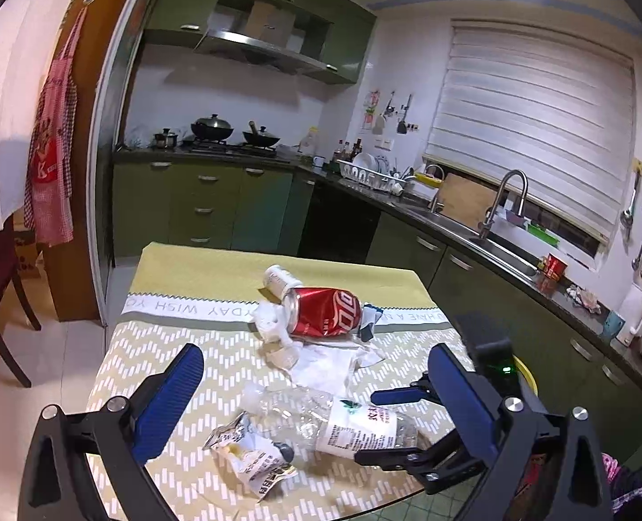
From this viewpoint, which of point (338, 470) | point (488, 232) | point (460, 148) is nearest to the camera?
point (338, 470)

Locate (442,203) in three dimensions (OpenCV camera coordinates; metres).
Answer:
(0.754, -0.358, 1.561)

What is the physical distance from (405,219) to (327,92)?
1.81 metres

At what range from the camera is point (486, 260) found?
913mm

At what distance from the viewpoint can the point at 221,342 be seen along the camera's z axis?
0.34 meters

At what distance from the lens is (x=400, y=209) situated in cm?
126.4

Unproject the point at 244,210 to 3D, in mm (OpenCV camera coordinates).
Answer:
(-532, -356, 1851)

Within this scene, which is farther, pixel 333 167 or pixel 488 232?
pixel 333 167

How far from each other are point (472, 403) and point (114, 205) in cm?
185.4

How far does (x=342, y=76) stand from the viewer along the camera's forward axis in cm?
191.5

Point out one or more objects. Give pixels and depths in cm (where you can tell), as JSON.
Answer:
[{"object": "red can", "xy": [326, 313], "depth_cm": 39.2}, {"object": "trash bin", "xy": [525, 371]}, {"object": "sink counter", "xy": [474, 233]}, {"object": "yellow-green patterned cloth", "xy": [210, 358], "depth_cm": 31.0}, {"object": "small white cup", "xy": [279, 280], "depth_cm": 45.4}, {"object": "crumpled wrapper", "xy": [255, 456], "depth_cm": 18.6}]

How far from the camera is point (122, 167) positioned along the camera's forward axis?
1.25 m

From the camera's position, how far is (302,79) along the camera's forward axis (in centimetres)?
210.4

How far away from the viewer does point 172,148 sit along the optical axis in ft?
5.00

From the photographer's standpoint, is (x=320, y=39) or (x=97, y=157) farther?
(x=320, y=39)

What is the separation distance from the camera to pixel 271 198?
75.72 inches

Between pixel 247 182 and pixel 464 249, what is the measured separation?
4.610 ft

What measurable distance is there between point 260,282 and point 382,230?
953 millimetres
